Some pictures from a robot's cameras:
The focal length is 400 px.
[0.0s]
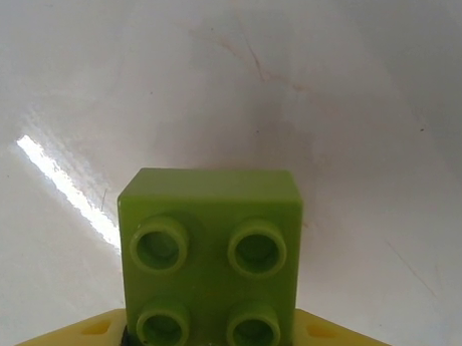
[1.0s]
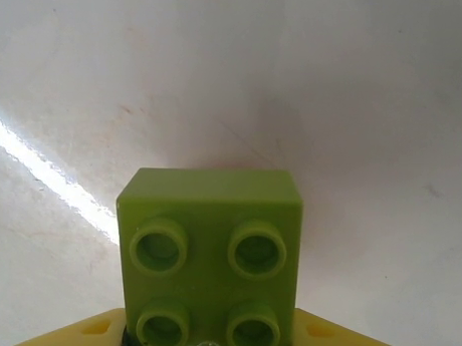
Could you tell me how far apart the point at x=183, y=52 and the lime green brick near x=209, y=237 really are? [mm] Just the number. 60
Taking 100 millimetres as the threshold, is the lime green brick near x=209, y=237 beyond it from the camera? No
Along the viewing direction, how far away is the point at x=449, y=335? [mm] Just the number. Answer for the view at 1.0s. 145
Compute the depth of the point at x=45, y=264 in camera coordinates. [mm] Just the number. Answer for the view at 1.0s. 134
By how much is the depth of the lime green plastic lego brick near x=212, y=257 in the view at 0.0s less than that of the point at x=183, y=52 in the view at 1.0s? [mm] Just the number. 37
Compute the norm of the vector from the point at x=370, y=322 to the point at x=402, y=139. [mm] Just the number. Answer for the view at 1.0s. 67
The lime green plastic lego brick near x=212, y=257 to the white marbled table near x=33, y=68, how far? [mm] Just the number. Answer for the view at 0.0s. 82
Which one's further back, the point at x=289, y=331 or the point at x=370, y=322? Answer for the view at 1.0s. point at x=370, y=322
